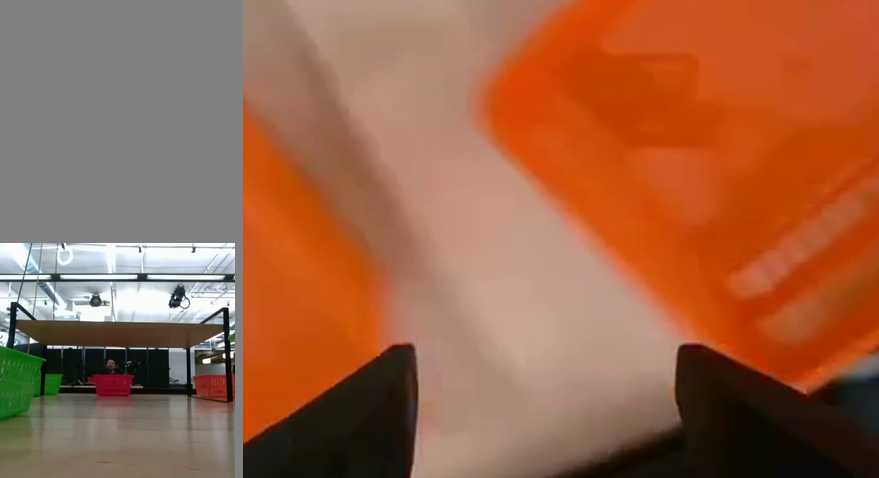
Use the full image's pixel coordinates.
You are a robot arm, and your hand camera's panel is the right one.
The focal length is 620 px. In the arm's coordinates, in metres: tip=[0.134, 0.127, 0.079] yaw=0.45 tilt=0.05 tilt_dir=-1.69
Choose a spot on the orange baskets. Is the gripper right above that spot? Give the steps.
Orange baskets: at (807, 126)
Spot straight below the gripper: (536, 201)
Error right in the image ≈ 0.082 m
Error up in the image ≈ 0.025 m
Image right, in the arm's axes = (cos(yaw), sin(yaw)) = (cos(0.45), sin(0.45)) = (0.900, 0.435)
Image up, in the arm's axes = (-sin(yaw), cos(yaw)) = (-0.435, 0.900)
Move = error right × image right + error up × image up = 0.082 × (0.900, 0.435) + 0.025 × (-0.435, 0.900) = (0.063, 0.058) m
Goal = tip + move = (0.134, 0.127) + (0.063, 0.058) = (0.197, 0.185) m
Distance to move = √(0.063² + 0.058²) = 0.086 m
Lined up (within 0.02 m)? 0.086 ≥ 0.02, so no
